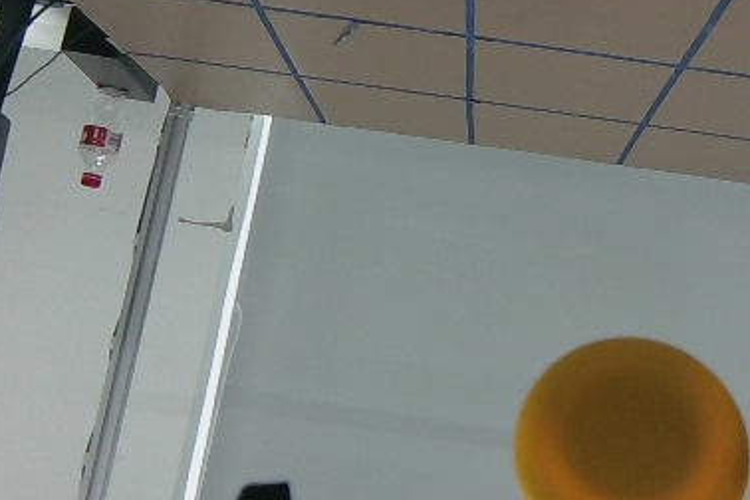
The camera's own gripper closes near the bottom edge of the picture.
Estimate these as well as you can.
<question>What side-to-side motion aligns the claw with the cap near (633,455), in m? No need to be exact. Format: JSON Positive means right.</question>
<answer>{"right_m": 0.01}</answer>
